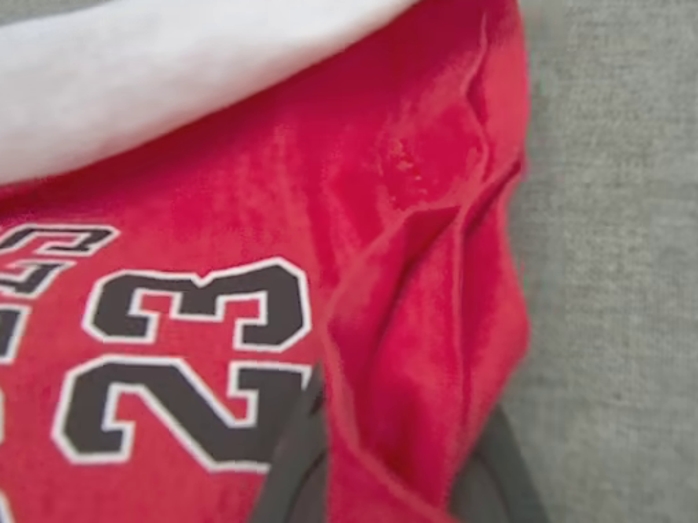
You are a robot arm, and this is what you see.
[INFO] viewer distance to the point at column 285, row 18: 107 millimeters.
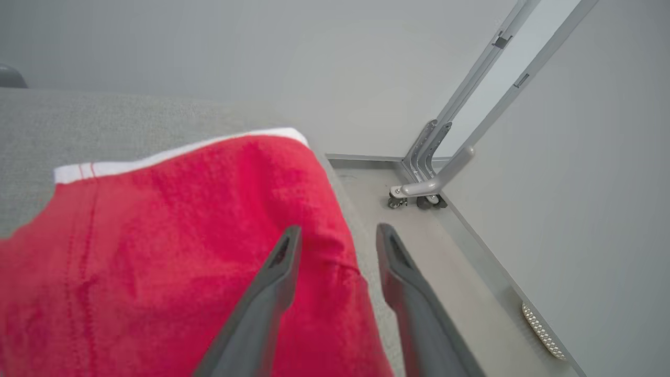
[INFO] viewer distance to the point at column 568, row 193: 416 millimeters.
